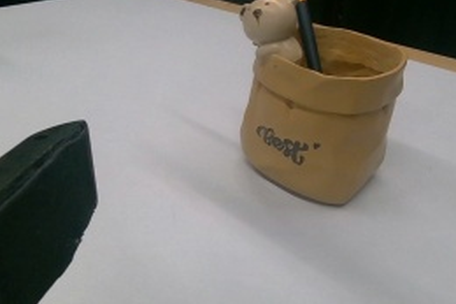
If the robot turns its camera a little to the left, does the tan bag-shaped pot located at [316, 120] move toward the middle of the view?
Answer:
no
Which direction of camera yaw, right or left, would bring the tan bag-shaped pot located at [316, 120] closer to the middle of the image?
Answer:
right
